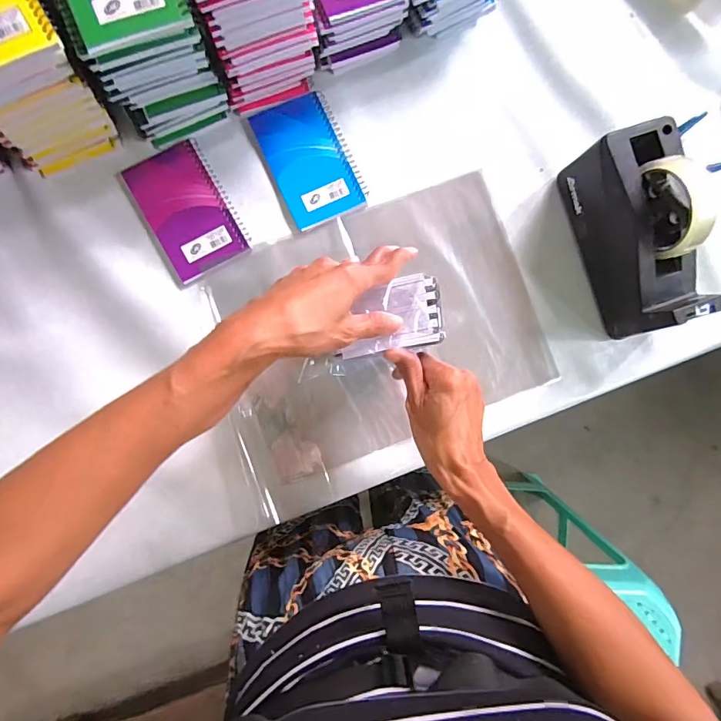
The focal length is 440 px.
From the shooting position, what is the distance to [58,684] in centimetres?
107.7

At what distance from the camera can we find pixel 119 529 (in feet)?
1.442

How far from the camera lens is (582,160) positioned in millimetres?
460

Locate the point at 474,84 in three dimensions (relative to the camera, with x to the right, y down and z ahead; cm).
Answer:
(13.2, -32.0, 50.5)

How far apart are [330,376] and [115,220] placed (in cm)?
28.2

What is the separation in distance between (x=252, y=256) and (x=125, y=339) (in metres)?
0.156

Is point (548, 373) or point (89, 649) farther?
point (89, 649)

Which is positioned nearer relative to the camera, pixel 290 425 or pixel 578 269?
pixel 290 425

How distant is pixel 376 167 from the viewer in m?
0.485

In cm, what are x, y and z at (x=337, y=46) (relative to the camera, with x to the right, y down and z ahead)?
(-2.3, -32.5, 45.1)

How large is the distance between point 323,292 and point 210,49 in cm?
27.5

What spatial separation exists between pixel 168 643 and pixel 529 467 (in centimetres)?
121.9

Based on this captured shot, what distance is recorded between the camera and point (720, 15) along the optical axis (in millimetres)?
531

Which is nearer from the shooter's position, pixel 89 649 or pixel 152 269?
pixel 152 269

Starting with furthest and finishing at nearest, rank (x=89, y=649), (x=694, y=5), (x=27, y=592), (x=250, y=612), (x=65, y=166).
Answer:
(x=89, y=649) > (x=694, y=5) > (x=65, y=166) > (x=250, y=612) > (x=27, y=592)

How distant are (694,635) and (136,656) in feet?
5.800

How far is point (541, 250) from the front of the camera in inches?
20.10

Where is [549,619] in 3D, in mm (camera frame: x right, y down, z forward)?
(135, 185, 310)

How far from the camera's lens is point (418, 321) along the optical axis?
0.354 meters

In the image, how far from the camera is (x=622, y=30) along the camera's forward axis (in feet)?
1.759

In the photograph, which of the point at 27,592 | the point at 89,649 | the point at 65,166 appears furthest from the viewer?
the point at 89,649

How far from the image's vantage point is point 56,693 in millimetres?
1081

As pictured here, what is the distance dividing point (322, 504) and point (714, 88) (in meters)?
0.679
